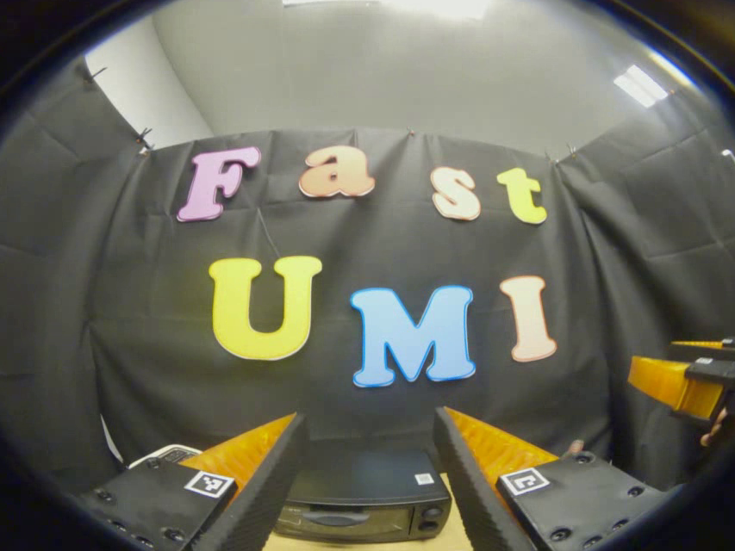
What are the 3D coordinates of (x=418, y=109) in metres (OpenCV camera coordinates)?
(0.460, -1.726, 2.061)

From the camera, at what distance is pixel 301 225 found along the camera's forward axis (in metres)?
0.809

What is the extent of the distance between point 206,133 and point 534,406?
333.4 centimetres

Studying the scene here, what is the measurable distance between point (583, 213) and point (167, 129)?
9.256 feet

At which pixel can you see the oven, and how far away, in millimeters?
[364,495], 340 millimeters

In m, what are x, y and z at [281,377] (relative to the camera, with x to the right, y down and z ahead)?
(-0.238, 0.317, 0.685)

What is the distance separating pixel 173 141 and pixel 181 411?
7.464ft

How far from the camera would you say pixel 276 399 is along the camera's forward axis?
667 mm

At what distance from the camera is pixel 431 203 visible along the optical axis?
86.8 centimetres

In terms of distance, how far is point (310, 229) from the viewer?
807 mm

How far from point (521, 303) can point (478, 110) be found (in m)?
2.227

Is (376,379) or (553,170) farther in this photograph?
(553,170)

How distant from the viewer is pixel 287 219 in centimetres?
81.3

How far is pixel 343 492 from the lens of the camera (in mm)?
352

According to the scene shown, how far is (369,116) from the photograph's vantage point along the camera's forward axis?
219.6 centimetres

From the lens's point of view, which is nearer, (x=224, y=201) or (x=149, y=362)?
(x=149, y=362)

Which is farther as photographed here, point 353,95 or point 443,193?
point 353,95

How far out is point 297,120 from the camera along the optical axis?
7.268ft
